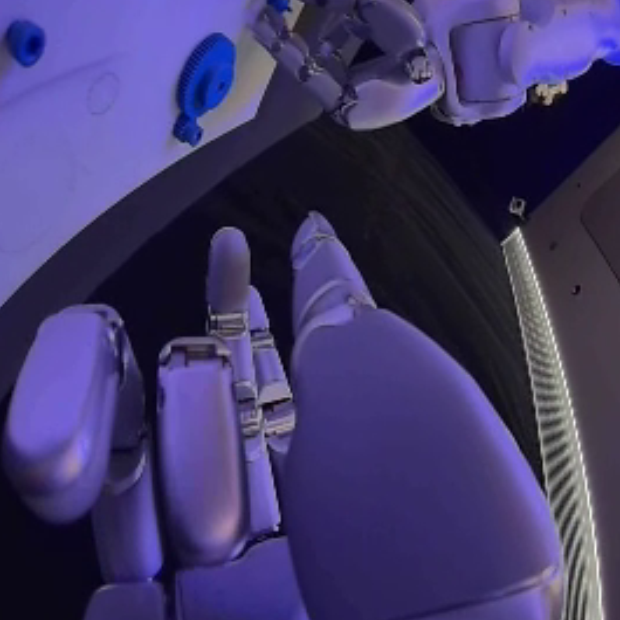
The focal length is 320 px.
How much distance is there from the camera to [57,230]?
17.9 cm

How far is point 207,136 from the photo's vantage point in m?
0.321

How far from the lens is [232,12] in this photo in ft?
0.689

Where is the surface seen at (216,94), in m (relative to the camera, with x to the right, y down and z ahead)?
(-0.080, -0.146, 0.240)

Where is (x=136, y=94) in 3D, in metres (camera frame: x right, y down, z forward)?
(-0.119, -0.119, 0.181)

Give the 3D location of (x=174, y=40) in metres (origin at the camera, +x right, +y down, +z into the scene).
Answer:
(-0.094, -0.148, 0.178)

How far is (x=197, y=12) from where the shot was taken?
17.8cm

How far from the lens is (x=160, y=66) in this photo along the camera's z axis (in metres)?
0.184

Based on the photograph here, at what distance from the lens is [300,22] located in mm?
315

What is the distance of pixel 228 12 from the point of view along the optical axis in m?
0.205

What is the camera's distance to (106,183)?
0.678 ft

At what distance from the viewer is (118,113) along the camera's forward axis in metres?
0.175
